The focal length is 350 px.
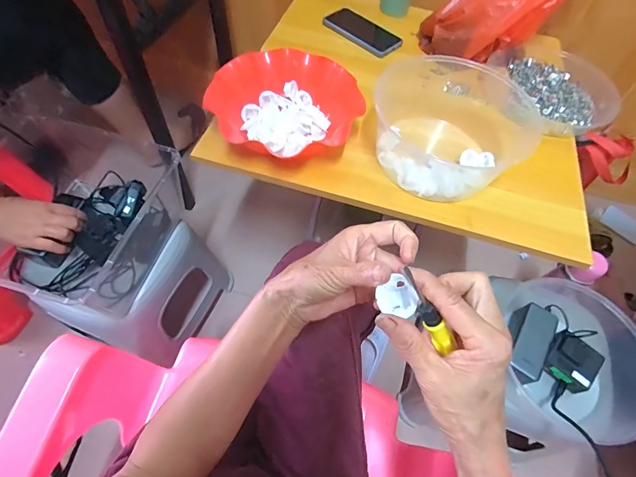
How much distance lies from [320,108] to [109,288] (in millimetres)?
483

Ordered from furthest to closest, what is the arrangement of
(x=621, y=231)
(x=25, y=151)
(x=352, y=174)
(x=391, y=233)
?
(x=621, y=231)
(x=25, y=151)
(x=352, y=174)
(x=391, y=233)

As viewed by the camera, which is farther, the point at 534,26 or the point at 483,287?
the point at 534,26

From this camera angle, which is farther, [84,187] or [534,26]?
[84,187]

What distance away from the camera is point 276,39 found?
0.707 metres

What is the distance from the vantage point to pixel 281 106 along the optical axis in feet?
1.874

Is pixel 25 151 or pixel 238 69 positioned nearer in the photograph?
pixel 238 69

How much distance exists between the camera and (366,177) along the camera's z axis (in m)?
0.538

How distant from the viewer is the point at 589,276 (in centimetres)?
74.8

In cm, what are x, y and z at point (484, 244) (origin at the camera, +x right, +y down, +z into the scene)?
(53.4, 2.1, 111.6)

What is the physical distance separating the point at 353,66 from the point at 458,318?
58.1 cm

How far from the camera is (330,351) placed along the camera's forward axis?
1.339 ft

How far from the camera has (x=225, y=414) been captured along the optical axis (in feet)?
0.983

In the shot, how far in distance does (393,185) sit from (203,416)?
0.392 metres

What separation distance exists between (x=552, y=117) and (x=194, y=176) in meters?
0.925

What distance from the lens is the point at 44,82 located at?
0.729 metres

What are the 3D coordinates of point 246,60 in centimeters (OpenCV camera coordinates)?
(-11.3, -28.3, 55.4)

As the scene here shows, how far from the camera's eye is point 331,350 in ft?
1.345

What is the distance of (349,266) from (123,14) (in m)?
0.795

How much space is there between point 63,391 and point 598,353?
0.761m

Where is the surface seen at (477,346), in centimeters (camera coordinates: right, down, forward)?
(10.4, 7.0, 22.6)

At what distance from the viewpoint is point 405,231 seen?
0.287 meters

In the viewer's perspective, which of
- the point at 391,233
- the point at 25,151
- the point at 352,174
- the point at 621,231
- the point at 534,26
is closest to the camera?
the point at 391,233
